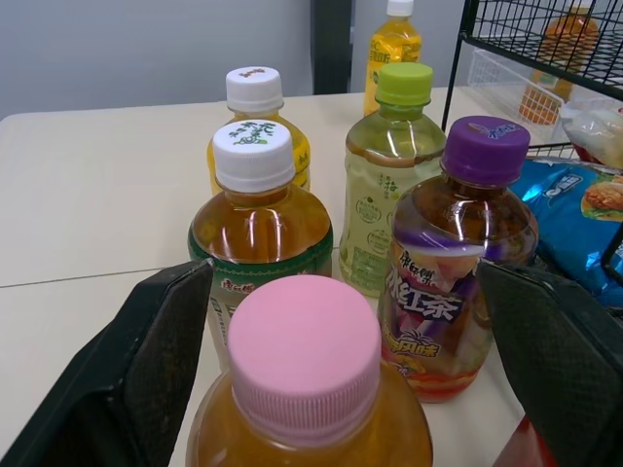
Query: Does reaching the pink-capped bottle seen at <308, 396> with the camera take a longer move than reaching the small yellow bottle seen at <396, 41>?
Result: No
Query: If the white cap seen at <254, 160> were perfectly sharp in this shot, would any blur on the small yellow bottle seen at <396, 41> come from it being in front of the focus or behind the focus?
Result: Behind the focus
Query: Turn this picture upside down. Is the small yellow bottle seen at <396, 41> then on the left or right of the white cap seen at <254, 160>?
Result: Left
Query: Would sliding the white cap seen at <254, 160> a little rightward in the image bring it nearer to the small yellow bottle seen at <396, 41>?
Result: Yes
